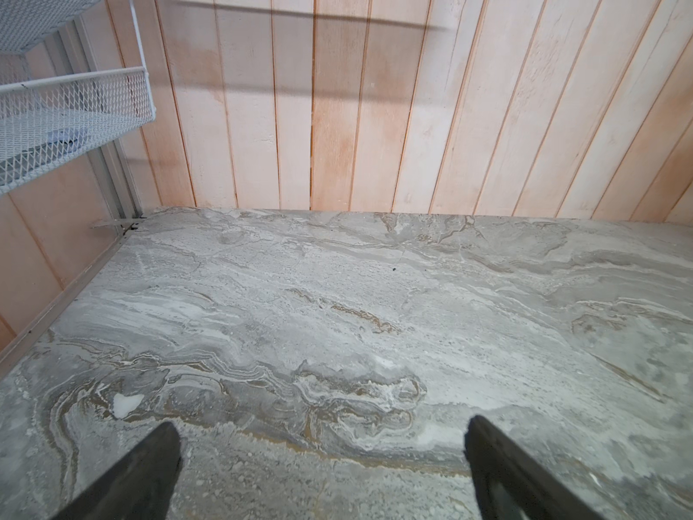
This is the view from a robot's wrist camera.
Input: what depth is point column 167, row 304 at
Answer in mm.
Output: Depth: 277 millimetres.
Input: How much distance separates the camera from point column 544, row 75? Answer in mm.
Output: I'd estimate 430 millimetres.
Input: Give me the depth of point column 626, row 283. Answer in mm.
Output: That's 384 millimetres.
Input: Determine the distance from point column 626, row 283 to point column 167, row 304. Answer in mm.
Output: They're about 529 millimetres apart.
